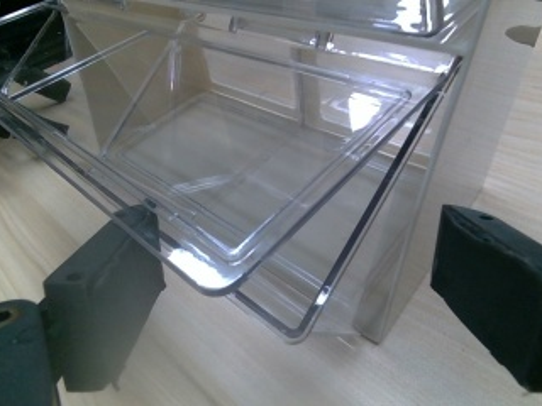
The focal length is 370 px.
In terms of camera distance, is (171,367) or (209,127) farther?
(209,127)

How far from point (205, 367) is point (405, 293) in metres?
0.10

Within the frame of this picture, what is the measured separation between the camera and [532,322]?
6.9cm

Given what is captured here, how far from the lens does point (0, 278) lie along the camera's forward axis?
240 mm

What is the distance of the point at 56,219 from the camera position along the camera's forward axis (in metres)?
0.27

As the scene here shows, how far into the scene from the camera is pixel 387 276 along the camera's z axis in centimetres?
15.4

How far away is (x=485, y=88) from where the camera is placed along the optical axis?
129 millimetres

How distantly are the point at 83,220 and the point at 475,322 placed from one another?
0.26 m

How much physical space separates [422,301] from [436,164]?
9.2 cm

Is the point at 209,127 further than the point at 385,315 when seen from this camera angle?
Yes

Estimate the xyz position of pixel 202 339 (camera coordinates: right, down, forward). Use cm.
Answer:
(-3.6, 7.1, 19.0)

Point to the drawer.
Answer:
(244, 170)

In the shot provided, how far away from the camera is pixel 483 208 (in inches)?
8.69

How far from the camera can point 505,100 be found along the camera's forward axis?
0.551 feet

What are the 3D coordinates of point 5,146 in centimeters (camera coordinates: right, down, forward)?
(-26.5, -5.7, 36.2)

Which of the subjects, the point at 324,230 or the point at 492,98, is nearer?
the point at 492,98

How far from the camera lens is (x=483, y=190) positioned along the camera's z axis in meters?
0.23

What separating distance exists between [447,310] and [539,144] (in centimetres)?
14.9
